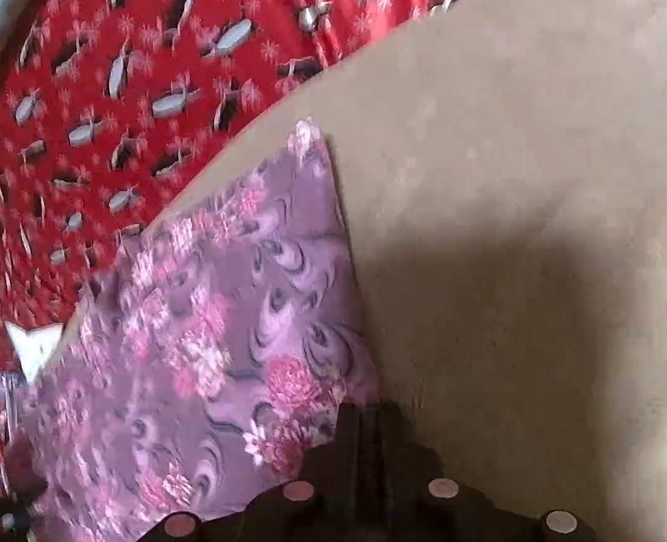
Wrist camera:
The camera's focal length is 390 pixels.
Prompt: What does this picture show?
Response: It shows a close view from a gripper of a floral purple cloth on a beige surface, with red patterned fabric beside it.

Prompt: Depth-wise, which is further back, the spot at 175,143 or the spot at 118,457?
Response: The spot at 175,143

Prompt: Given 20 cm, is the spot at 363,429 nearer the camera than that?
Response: Yes

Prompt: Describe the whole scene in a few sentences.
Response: A piece of purple fabric with pink and white flowers lies on a plain beige surface. Red fabric with a repeating grey, white and black pattern fills the upper left. Dark gripper parts with pale round dots show along the bottom edge, and a shadow falls on the beige area.

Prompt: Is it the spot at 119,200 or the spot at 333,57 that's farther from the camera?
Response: The spot at 119,200

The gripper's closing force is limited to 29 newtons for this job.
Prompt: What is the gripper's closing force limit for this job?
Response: The closing force limit is 29 newtons.

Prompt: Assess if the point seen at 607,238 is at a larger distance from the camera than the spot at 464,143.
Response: No

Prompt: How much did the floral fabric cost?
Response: Can't tell from the photo.

